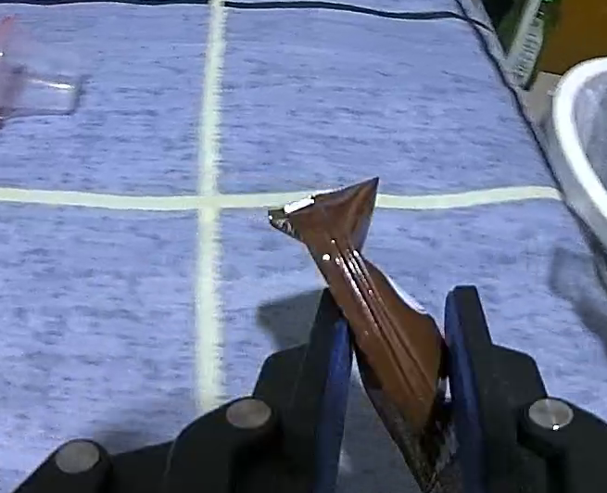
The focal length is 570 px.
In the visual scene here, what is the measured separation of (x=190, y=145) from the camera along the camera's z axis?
239mm

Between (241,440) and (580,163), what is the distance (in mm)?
242

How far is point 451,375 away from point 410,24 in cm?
27.3

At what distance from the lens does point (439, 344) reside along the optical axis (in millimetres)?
111

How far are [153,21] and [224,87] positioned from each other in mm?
75

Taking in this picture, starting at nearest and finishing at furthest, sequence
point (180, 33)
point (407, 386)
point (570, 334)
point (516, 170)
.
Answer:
1. point (407, 386)
2. point (570, 334)
3. point (516, 170)
4. point (180, 33)

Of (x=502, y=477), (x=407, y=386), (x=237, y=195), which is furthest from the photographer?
(x=237, y=195)

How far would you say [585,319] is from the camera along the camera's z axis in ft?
0.655

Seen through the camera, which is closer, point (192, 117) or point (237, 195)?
point (237, 195)

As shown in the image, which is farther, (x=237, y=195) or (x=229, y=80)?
(x=229, y=80)

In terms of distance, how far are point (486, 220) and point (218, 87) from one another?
0.138m

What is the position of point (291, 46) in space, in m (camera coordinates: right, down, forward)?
(-0.008, -0.105, 0.290)

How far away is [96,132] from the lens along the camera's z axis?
0.237m

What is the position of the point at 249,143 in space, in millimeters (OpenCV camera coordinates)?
(-24, -44, 243)

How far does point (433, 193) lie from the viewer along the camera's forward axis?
9.31 inches

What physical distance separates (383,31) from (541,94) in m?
1.006

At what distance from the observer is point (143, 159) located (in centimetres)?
23.1

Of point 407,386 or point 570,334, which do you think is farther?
point 570,334

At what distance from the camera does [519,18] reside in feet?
3.350

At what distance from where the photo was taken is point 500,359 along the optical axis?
0.094m

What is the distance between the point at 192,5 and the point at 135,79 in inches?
3.03

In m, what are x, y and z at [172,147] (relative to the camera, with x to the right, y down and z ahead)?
(-0.056, -0.040, 0.237)

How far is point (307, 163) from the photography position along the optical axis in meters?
0.239
